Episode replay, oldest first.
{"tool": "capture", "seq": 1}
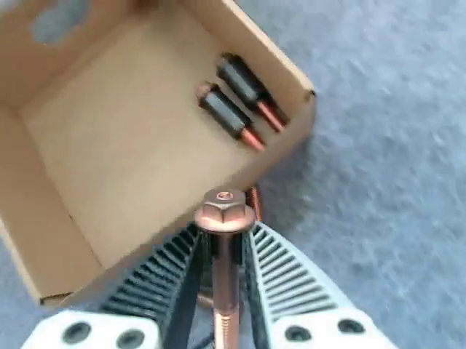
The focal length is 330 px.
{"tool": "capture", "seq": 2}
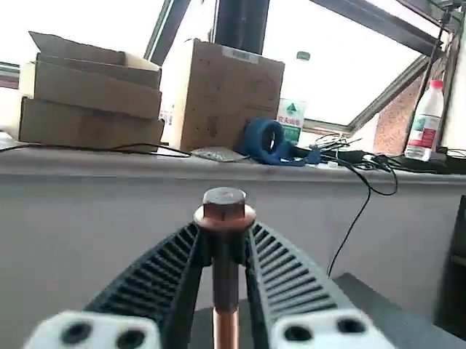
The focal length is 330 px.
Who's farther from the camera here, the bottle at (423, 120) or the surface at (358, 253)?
The bottle at (423, 120)

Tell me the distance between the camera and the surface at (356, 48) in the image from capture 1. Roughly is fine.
Approx. 23 cm

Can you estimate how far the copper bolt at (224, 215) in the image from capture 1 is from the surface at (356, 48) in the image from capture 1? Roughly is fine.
Approx. 18 cm

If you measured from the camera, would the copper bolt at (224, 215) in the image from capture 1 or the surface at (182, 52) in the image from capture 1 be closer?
The copper bolt at (224, 215) in the image from capture 1

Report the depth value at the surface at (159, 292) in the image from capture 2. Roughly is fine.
Approx. 9 cm

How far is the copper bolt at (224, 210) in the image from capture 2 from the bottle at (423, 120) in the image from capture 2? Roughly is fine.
Approx. 113 cm

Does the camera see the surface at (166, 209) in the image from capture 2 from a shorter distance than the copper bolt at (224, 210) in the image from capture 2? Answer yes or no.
No

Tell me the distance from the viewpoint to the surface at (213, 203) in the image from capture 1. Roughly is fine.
Approx. 11 cm

